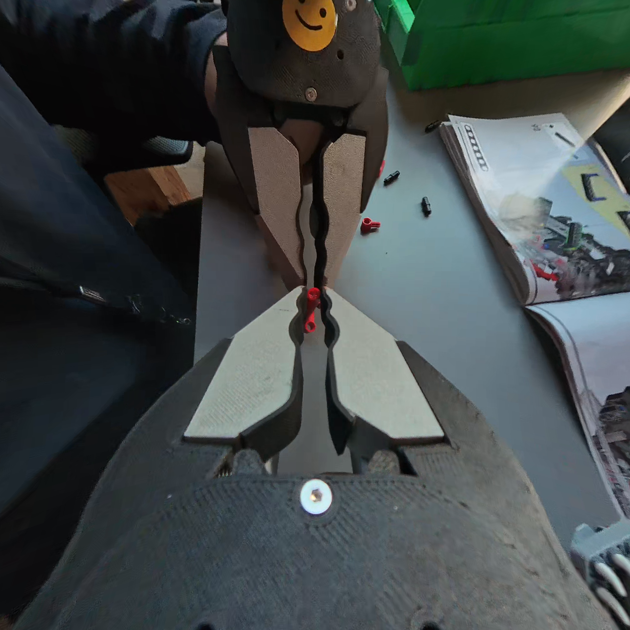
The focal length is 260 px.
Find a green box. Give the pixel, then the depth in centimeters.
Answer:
[511, 44], 25.6 centimeters

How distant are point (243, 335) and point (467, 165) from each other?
0.809 feet

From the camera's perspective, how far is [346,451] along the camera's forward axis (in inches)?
6.26

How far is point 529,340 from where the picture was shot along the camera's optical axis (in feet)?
0.597

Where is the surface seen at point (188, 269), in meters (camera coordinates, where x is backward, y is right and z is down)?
(-0.324, -0.155, -0.056)

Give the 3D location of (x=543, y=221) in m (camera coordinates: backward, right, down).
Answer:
(-0.206, 0.179, -0.073)

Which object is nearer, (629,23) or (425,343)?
(425,343)

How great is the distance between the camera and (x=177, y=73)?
0.202 metres

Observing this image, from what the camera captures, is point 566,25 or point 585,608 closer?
point 585,608

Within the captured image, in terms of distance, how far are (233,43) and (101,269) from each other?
16.8cm

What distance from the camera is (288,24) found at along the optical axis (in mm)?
120

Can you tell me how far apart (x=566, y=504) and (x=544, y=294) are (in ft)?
0.416

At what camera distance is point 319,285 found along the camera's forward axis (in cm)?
16.8

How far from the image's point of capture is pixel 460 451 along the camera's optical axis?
2.43 inches

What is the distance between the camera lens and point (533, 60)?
0.272 metres

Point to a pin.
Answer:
(311, 312)

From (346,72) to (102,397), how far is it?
0.236m

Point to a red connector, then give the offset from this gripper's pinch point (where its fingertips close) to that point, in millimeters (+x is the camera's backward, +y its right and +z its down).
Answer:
(369, 225), offset (-62, 44, -58)

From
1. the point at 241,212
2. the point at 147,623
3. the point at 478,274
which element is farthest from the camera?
the point at 241,212

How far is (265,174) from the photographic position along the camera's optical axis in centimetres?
13.9
